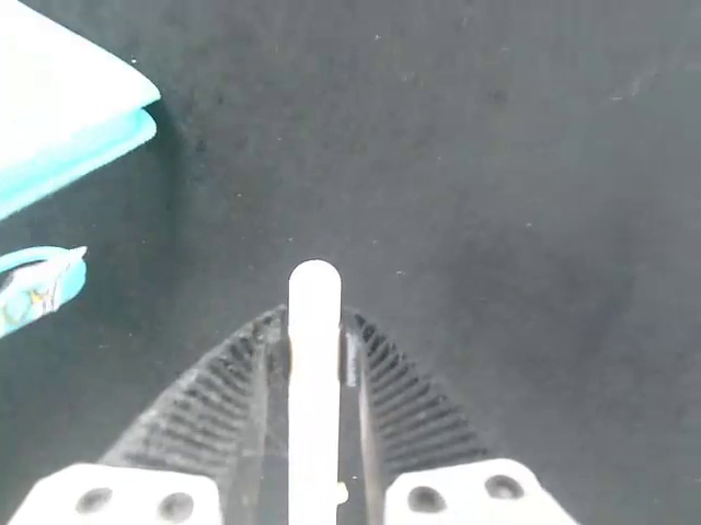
The image puts the surface at [154, 32] at a depth of 0.232 m.
The camera sees the surface at [188, 116] at a depth of 0.237 m.
The camera sees the surface at [520, 72] at a depth of 0.255 m.
Along the camera's viewing axis, the surface at [135, 326] is 0.238 m out.
The surface at [215, 105] lies at roughly 0.238 m from the camera.
